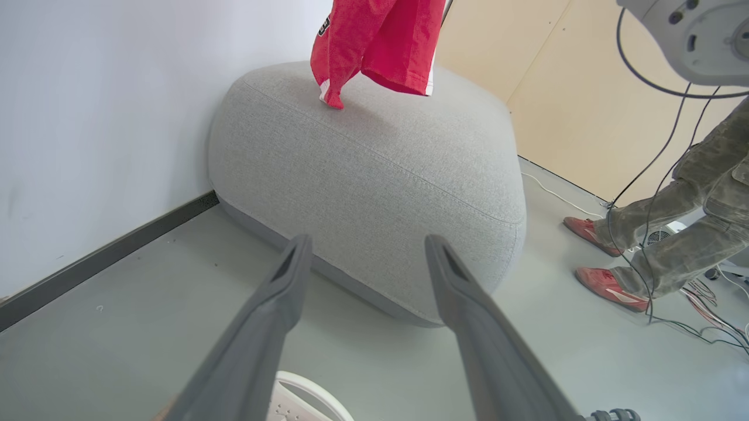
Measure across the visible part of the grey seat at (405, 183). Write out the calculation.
Real span ≈ 53.0 cm
Edge pixels: (233, 83), (519, 250)
Span in the image = √((519 - 233)² + (250 - 83)²) = 331 px
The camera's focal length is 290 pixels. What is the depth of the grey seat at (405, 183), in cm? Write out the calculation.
Distance = focal length × real span / span in the image = 290 × 53.0 / 331 = 46.4 cm
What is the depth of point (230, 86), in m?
0.49
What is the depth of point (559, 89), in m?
1.65
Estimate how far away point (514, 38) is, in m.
1.63
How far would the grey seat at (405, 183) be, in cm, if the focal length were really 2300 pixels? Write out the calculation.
Distance = focal length × real span / span in the image = 2300 × 53.0 / 331 = 368.3 cm
